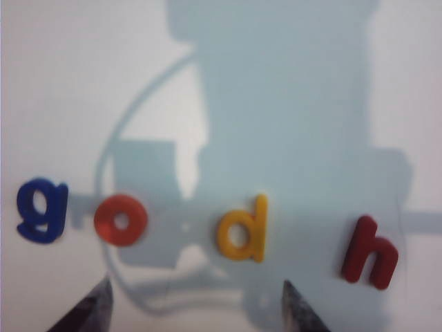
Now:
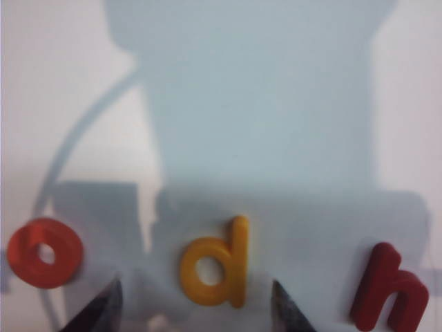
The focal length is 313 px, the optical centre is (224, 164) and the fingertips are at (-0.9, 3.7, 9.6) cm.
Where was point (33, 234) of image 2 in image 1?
[114, 205]
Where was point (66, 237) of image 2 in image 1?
[137, 208]
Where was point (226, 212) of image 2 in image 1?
[251, 190]
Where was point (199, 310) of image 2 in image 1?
[230, 265]
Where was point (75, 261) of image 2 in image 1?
[143, 225]
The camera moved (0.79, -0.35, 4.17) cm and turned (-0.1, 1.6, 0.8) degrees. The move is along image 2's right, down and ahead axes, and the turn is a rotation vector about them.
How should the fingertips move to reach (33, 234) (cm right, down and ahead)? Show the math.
Match in image 1: (114, 205)
Lens distortion: small
With the camera's turn undone = (114, 205) rotated by (0.1, -1.6, -0.8) degrees = (105, 206)
Shift in x = 105 − 33 = 72 px
Pixels from centre = 105 − 224 = -119 px
Depth = (focal length × move right − pixels from centre × move ahead) / shift = (313 × 0.79 − (-119) × 4.17) / 72 = (247.27 − (-496.23)) / 72 = 743.5 / 72 = 10.3 cm
Right of the camera = (x − centre x) × depth / focal length = (33 − 224) × 10.3 / 313 = -6.3 cm
Down from the camera = (y − centre y) × depth / focal length = (234 − 164) × 10.3 / 313 = 2.3 cm
From the fingertips = (right, down, depth) − fingertips = (-6.3, 2.3, 10.3) − (-0.9, 3.7, 9.6) = (-5.4, -1.4, 0.7) cm
Between the fingers? no
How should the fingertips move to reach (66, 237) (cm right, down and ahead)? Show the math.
Match in image 1: (137, 208)
Lens distortion: small
With the camera's turn undone = (137, 208) rotated by (0.1, -1.6, -0.8) degrees = (128, 209)
Shift in x = 128 − 66 = 62 px
Pixels from centre = 128 − 224 = -96 px
Depth = (focal length × move right − pixels from centre × move ahead) / shift = (313 × 0.79 − (-96) × 4.17) / 62 = (247.27 − (-400.32)) / 62 = 647.59 / 62 = 10.4 cm
Right of the camera = (x − centre x) × depth / focal length = (66 − 224) × 10.4 / 313 = -5.2 cm
Down from the camera = (y − centre y) × depth / focal length = (237 − 164) × 10.4 / 313 = 2.4 cm
From the fingertips = (right, down, depth) − fingertips = (-5.2, 2.4, 10.4) − (-0.9, 3.7, 9.6) = (-4.3, -1.3, 0.8) cm
Between the fingers? maybe
